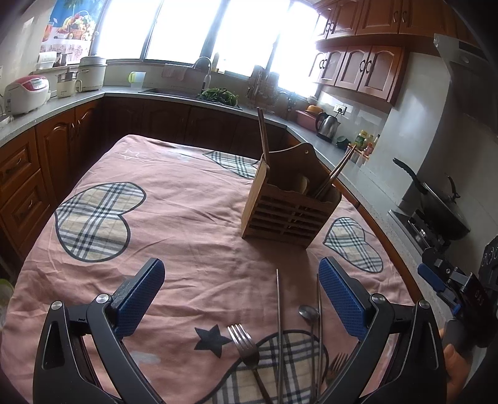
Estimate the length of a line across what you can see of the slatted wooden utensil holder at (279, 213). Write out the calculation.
Actual size ≈ 18.5 cm
Opposite edges: (286, 242), (301, 143)
Size in the image = √((301 - 286)² + (242 - 143)²) = 100 px
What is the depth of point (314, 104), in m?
1.808
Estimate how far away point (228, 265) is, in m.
0.286
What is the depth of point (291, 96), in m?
1.547
